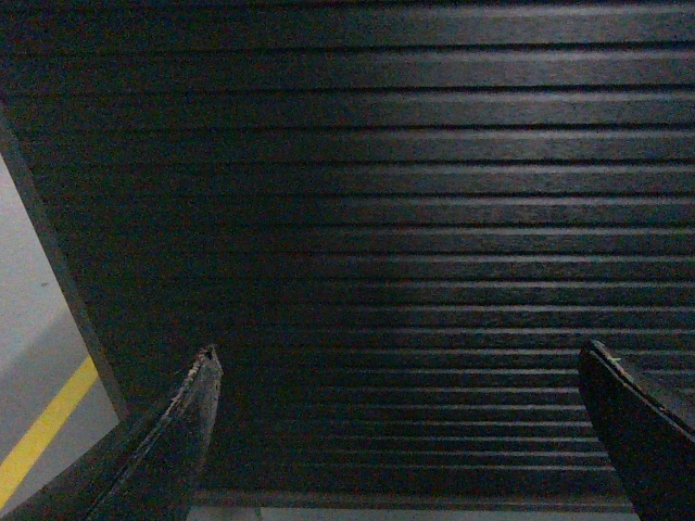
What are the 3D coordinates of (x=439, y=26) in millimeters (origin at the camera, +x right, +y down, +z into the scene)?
(45, -137, 244)

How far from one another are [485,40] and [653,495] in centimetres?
24.2

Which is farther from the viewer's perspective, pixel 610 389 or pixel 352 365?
pixel 352 365

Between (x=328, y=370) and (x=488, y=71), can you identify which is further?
(x=328, y=370)

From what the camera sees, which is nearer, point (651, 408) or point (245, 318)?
point (651, 408)

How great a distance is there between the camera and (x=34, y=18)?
0.243 meters

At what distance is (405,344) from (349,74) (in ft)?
0.693

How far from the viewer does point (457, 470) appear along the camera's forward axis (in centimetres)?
44.6

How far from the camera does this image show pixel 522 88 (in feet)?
0.865

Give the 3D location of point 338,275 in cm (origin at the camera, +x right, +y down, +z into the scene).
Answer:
(-1.5, 0.3, 32.9)

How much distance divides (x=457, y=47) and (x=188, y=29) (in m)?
0.153

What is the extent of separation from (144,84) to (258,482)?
39.2 centimetres

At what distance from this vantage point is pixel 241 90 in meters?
0.262

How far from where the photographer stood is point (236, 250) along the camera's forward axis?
31.8 cm

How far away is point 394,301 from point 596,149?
17.2 centimetres

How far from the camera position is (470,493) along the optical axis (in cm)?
46.0

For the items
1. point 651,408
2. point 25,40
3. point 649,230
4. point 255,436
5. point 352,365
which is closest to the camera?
point 651,408

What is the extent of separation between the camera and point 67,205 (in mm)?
302

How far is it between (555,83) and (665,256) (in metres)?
0.155

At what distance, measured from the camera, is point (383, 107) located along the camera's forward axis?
0.266m

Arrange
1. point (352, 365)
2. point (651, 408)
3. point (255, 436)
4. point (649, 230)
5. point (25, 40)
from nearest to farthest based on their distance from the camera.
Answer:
point (651, 408) → point (25, 40) → point (649, 230) → point (352, 365) → point (255, 436)

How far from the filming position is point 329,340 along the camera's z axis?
360 mm

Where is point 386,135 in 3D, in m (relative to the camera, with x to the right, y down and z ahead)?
(0.018, -0.085, 0.275)
